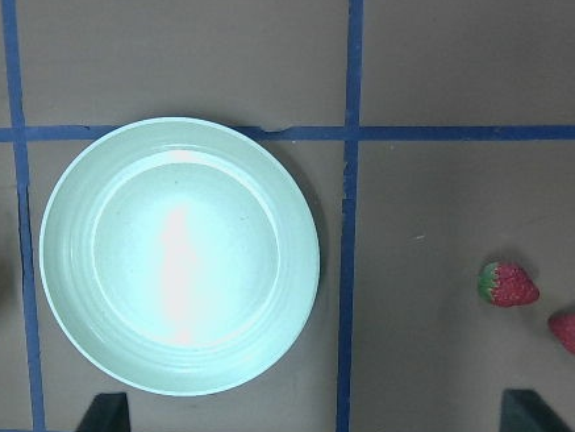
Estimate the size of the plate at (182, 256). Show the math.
Physical size ≈ 19.5 cm
Edge pixels: (40, 256), (319, 256)
Size in the image = 319 - 40 = 279 px
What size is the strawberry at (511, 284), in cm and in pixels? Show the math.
Physical size ≈ 3.6 cm
Edge pixels: (478, 284), (533, 284)
Size in the image = 533 - 478 = 55 px
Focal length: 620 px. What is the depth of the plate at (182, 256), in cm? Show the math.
Distance = focal length × physical size / size in the image = 620 × 19.5 / 279 = 43.3 cm
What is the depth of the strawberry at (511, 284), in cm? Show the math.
Distance = focal length × physical size / size in the image = 620 × 3.6 / 55 = 40.6 cm
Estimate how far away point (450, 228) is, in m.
0.434
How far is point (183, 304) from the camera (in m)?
0.450
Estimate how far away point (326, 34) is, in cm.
41.5
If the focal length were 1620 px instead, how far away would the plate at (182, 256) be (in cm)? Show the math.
Distance = focal length × physical size / size in the image = 1620 × 19.5 / 279 = 113.2 cm
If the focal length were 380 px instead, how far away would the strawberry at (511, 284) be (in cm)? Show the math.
Distance = focal length × physical size / size in the image = 380 × 3.6 / 55 = 24.9 cm
